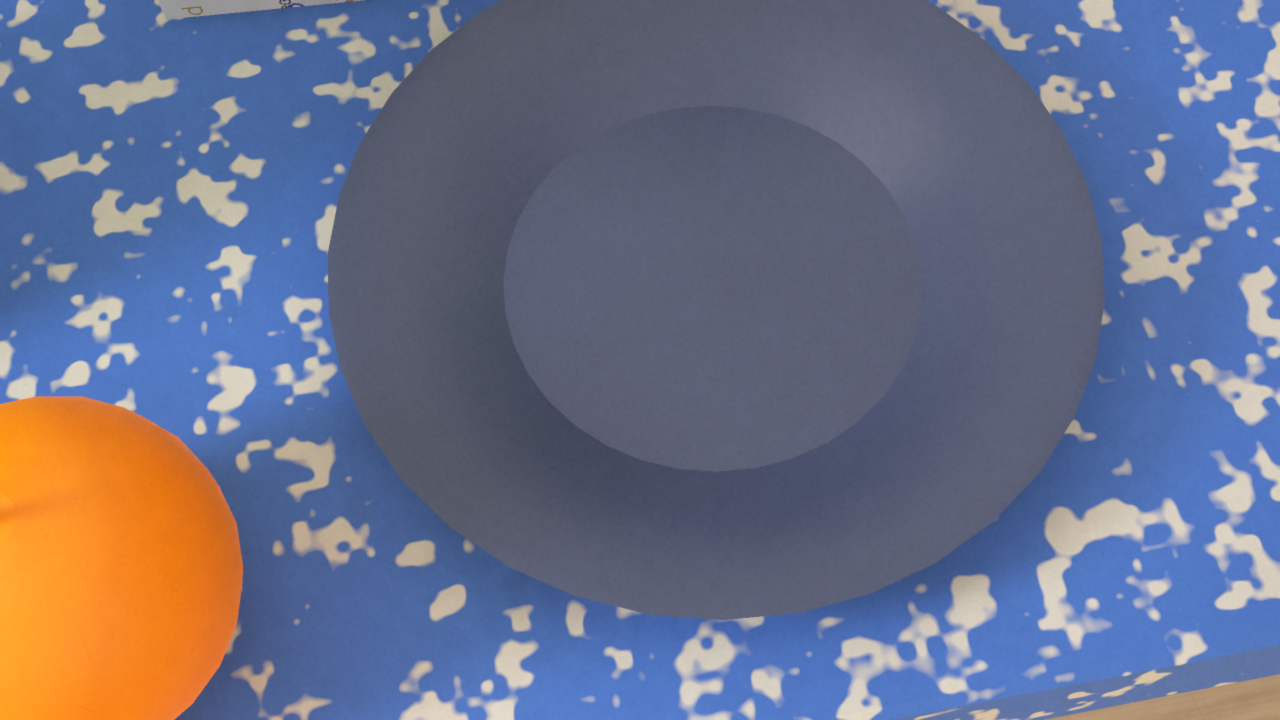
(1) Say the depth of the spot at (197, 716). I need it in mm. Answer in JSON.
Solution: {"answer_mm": 290}
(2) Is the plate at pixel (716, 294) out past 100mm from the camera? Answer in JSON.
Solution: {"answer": true}
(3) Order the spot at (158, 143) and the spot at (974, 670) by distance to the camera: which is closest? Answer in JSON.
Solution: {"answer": "spot at (974, 670)"}
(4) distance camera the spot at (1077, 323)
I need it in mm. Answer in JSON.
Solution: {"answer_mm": 304}
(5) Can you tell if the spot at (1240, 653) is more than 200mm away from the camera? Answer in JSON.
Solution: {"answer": true}
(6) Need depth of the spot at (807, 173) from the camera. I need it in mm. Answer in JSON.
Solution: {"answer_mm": 335}
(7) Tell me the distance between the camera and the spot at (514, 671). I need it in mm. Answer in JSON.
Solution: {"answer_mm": 293}
